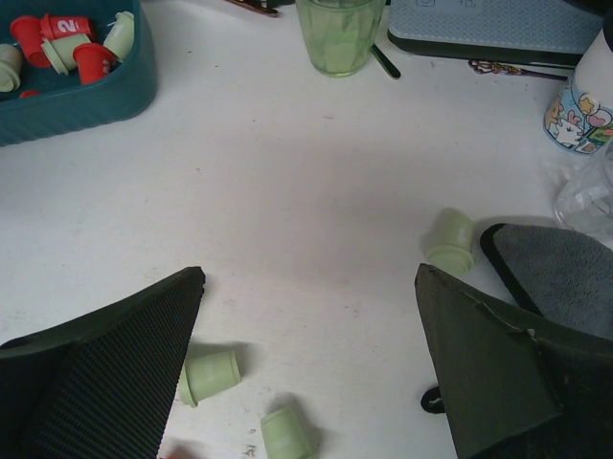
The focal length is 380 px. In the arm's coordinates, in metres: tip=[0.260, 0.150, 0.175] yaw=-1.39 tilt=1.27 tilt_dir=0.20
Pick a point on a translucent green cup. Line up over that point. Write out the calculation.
Translucent green cup: pixel (339, 28)
Going straight down, the gripper lands at: (318, 331)
Offset right in the image ≈ 0.025 m
Offset up in the image ≈ 0.239 m
Image right, in the arm's axes = (cos(yaw), sin(yaw)) = (cos(-1.39), sin(-1.39)) = (0.180, -0.984)
Image up, in the arm's axes = (-sin(yaw), cos(yaw)) = (0.984, 0.180)
Move = offset right * image right + offset up * image up = 0.025 * (0.180, -0.984) + 0.239 * (0.984, 0.180) = (0.240, 0.018) m
Target = tip + move = (0.260, 0.150) + (0.240, 0.018) = (0.500, 0.168) m
Length of the move = sqrt(0.240^2 + 0.018^2) = 0.241 m
Lined up before moving (within 0.02 m)? 0.241 >= 0.02, so no
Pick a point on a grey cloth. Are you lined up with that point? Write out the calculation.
Grey cloth: pixel (560, 268)
Going straight down, the gripper lands at: (318, 331)
Offset right in the image ≈ 0.169 m
Offset up in the image ≈ 0.033 m
Image right, in the arm's axes = (cos(yaw), sin(yaw)) = (cos(-1.39), sin(-1.39)) = (0.180, -0.984)
Image up, in the arm's axes = (-sin(yaw), cos(yaw)) = (0.984, 0.180)
Move = offset right * image right + offset up * image up = 0.169 * (0.180, -0.984) + 0.033 * (0.984, 0.180) = (0.063, -0.160) m
Target = tip + move = (0.260, 0.150) + (0.063, -0.160) = (0.323, -0.010) m
Length of the move = sqrt(0.063^2 + (-0.160)^2) = 0.172 m
Lined up (within 0.02 m)? 0.172 >= 0.02, so no
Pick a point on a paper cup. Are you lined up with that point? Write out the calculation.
Paper cup: pixel (207, 375)
Going straight down, the gripper lands at: (318, 331)
Offset right in the image ≈ -0.078 m
Offset up in the image ≈ -0.033 m
Image right, in the arm's axes = (cos(yaw), sin(yaw)) = (cos(-1.39), sin(-1.39)) = (0.180, -0.984)
Image up, in the arm's axes = (-sin(yaw), cos(yaw)) = (0.984, 0.180)
Move = offset right * image right + offset up * image up = -0.078 * (0.180, -0.984) + (-0.033) * (0.984, 0.180) = (-0.047, 0.071) m
Target = tip + move = (0.260, 0.150) + (-0.047, 0.071) = (0.213, 0.221) m
Length of the move = sqrt((-0.047)^2 + 0.071^2) = 0.085 m
Lined up (within 0.02 m)? 0.085 >= 0.02, so no
